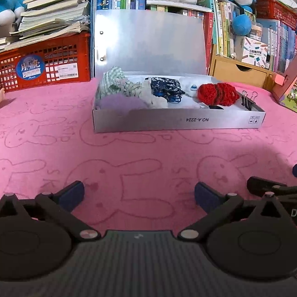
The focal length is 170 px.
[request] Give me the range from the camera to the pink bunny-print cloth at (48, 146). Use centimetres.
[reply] 19.9 cm
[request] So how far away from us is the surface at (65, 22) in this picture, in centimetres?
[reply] 29.9 cm
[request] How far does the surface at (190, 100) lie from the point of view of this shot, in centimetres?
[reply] 33.4 cm
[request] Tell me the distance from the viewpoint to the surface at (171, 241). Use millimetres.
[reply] 57 mm
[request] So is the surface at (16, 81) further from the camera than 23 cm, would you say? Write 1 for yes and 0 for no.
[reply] 1
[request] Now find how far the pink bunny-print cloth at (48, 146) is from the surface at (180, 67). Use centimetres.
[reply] 40.5 cm
